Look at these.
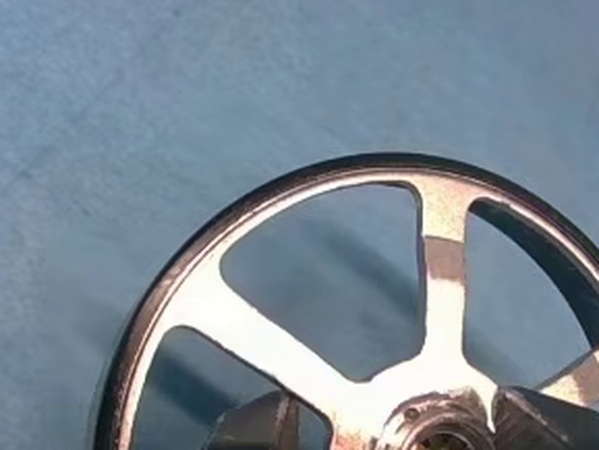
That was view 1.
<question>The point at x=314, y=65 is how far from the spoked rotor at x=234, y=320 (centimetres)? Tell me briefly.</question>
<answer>Roughly 8.1 centimetres.</answer>
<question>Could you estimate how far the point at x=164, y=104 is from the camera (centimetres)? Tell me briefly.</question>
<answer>Estimated at 14.2 centimetres.</answer>
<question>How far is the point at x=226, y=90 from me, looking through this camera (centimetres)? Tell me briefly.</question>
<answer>Approximately 15.1 centimetres.</answer>
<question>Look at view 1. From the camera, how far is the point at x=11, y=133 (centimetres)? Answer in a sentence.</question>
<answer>The depth is 12.6 centimetres.</answer>
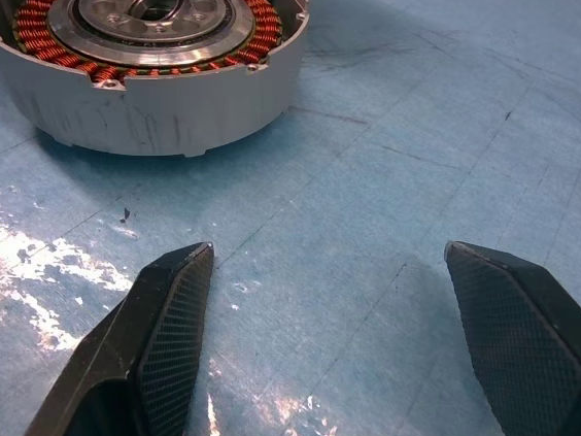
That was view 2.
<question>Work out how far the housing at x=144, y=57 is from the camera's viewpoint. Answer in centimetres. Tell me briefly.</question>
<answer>Close to 10.9 centimetres.</answer>
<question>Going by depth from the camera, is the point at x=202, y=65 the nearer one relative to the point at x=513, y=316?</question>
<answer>No</answer>
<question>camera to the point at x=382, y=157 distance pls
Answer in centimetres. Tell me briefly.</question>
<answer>Close to 13.7 centimetres.</answer>
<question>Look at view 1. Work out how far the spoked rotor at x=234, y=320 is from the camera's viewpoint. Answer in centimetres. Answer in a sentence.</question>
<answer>It's about 9.6 centimetres away.</answer>
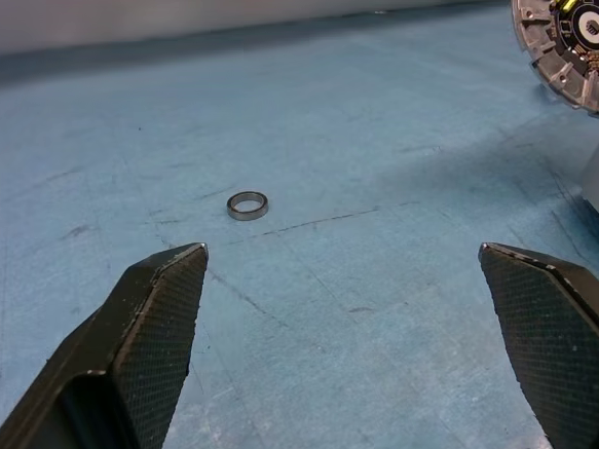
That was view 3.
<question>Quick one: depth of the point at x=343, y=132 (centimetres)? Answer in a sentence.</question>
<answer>The depth is 30.0 centimetres.</answer>
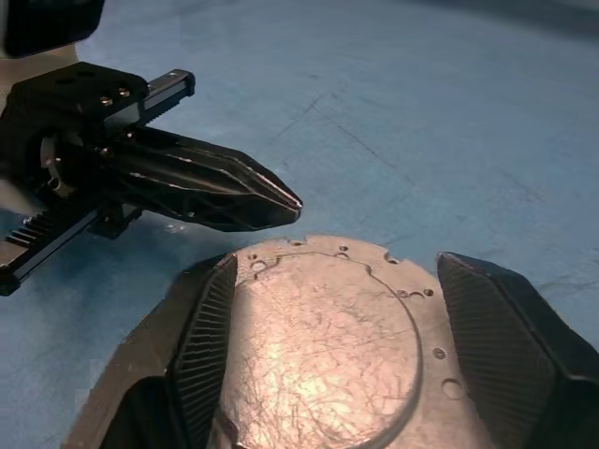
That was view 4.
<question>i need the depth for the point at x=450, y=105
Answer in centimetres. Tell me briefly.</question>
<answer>24.9 centimetres or so.</answer>
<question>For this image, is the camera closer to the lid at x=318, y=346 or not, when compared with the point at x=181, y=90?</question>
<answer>Yes</answer>
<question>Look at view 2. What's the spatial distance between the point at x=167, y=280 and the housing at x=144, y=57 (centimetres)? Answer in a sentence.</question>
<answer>That's roughly 6.8 centimetres.</answer>
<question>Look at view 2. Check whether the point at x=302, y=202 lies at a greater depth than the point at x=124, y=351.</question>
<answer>Yes</answer>
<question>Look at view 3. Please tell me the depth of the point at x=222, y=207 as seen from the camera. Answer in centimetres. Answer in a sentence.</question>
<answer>It's about 22.9 centimetres away.</answer>
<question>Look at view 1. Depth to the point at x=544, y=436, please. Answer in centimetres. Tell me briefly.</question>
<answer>About 8.3 centimetres from the camera.</answer>
